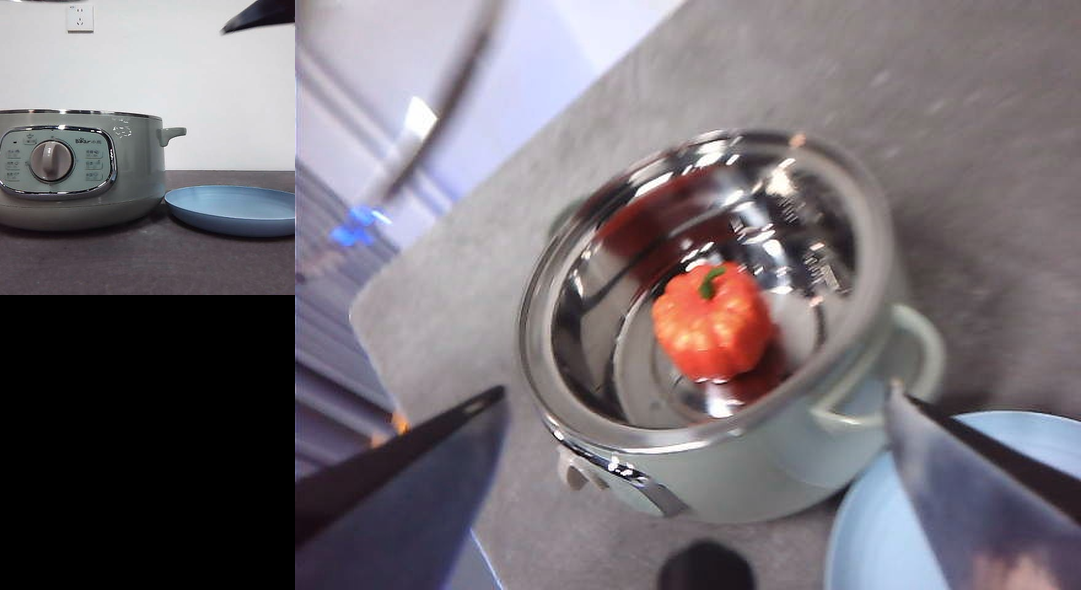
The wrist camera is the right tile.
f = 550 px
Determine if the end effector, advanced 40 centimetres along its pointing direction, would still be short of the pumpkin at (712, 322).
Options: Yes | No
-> No
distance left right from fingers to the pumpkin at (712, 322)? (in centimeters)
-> 1 centimetre to the right
